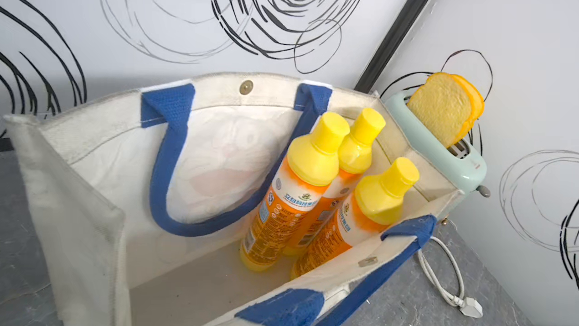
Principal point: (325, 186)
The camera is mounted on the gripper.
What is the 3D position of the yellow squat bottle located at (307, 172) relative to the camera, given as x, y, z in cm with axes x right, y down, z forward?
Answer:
(-1.6, -1.9, 28.8)
